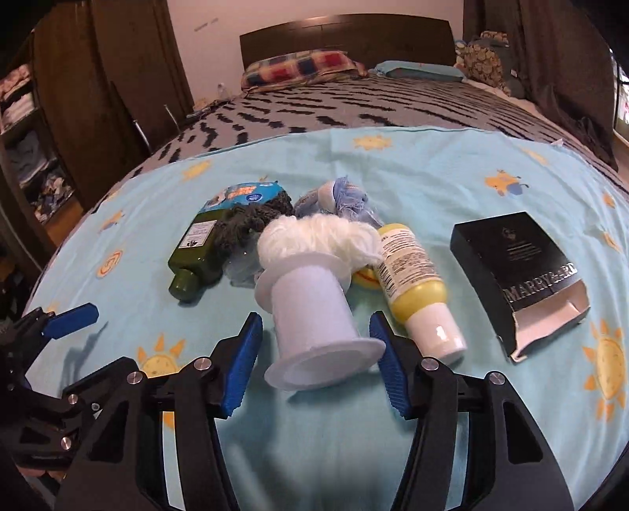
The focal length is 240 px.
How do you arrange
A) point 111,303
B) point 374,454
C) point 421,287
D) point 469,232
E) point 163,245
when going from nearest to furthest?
point 374,454 < point 421,287 < point 469,232 < point 111,303 < point 163,245

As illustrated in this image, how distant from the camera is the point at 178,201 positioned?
28.6 cm

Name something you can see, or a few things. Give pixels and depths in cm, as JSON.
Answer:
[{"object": "blue wipes packet", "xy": [240, 197], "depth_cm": 20.6}, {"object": "opened black carton", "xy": [511, 271], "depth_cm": 9.6}, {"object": "grey knitted scrap", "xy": [244, 224], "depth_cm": 15.0}, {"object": "dark green bottle", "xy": [201, 256], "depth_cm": 15.7}, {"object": "yellow bottle", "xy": [413, 283], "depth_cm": 10.5}]

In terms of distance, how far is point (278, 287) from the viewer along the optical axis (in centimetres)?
10.5

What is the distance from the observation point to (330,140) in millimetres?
310

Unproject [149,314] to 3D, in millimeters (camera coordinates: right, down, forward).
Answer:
(-128, 44, 155)

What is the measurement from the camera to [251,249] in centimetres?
14.7

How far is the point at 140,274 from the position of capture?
19.1cm

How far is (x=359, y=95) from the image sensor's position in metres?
0.619

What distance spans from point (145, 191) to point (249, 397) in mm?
425

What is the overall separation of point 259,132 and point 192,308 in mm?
430

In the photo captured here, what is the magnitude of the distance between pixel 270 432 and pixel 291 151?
324 millimetres

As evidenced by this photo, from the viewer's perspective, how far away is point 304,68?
998mm

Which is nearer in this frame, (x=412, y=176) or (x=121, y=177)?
(x=412, y=176)

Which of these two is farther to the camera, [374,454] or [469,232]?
[469,232]

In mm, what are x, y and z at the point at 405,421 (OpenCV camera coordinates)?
(39, 70, 81)

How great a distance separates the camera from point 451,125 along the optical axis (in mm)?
335

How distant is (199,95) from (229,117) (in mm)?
1210
